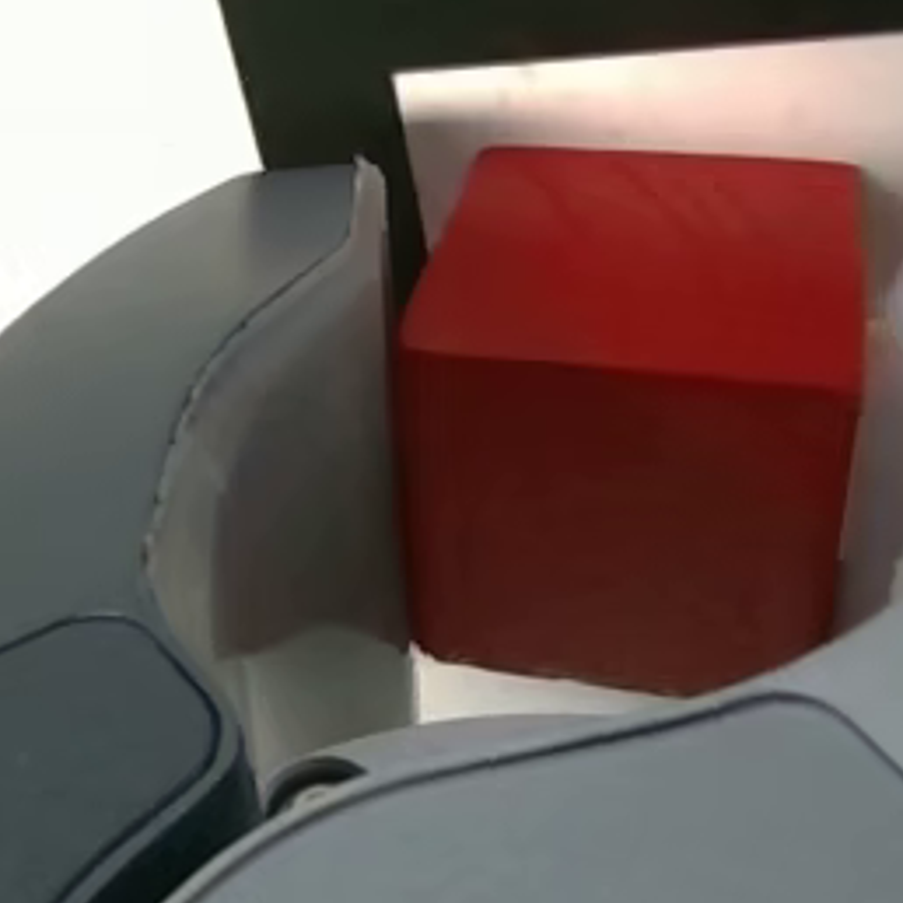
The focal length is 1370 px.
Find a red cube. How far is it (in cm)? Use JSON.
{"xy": [631, 330], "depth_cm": 12.1}
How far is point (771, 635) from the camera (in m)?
0.124
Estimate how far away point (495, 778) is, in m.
0.061
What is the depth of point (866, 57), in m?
0.136
